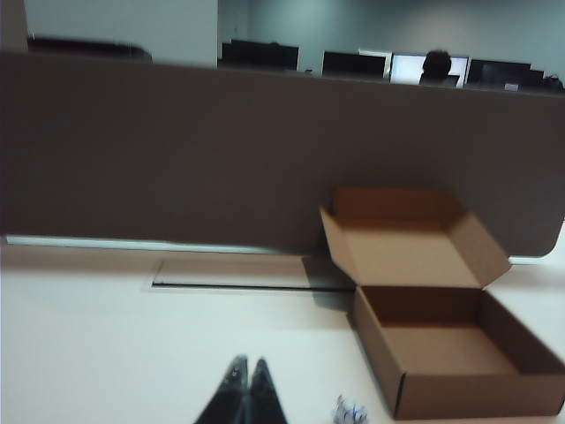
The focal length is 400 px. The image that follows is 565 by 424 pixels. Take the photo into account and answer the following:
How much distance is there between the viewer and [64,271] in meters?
0.703

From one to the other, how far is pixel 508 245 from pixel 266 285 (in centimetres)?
51.7

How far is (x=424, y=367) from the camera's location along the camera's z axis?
1.748 feet

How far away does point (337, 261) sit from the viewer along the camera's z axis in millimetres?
607

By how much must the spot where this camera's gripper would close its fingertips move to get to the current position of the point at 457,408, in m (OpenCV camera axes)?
(0.197, 0.181, 0.357)

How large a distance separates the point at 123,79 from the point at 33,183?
0.867ft

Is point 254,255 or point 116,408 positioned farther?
point 254,255

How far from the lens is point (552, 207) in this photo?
2.654ft

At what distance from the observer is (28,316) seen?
57.7cm

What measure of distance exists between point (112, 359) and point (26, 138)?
44.6 centimetres

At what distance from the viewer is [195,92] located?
2.272ft

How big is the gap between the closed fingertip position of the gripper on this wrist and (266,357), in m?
0.463

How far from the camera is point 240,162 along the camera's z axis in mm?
746

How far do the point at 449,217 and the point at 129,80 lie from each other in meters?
0.628

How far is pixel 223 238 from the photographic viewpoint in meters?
0.811

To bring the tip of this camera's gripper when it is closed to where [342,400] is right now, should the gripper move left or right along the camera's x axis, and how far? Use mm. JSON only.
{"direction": "right", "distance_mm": 67}

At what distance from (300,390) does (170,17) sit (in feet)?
8.136

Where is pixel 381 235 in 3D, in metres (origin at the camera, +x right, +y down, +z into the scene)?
(0.166, 0.040, 0.726)

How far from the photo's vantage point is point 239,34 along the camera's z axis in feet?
15.834

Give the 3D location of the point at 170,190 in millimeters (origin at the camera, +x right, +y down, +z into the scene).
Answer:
(-227, -43, 762)

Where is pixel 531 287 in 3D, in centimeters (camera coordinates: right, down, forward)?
(46.1, 14.2, 76.8)

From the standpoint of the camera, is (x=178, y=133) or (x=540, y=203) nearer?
(x=178, y=133)

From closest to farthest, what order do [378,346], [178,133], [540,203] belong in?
[378,346] < [178,133] < [540,203]

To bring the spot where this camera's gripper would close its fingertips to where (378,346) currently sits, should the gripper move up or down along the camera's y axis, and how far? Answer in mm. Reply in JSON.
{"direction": "down", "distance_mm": 129}

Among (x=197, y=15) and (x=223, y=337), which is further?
(x=197, y=15)

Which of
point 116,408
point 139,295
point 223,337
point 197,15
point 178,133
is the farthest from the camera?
point 197,15

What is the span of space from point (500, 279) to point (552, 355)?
0.322 metres
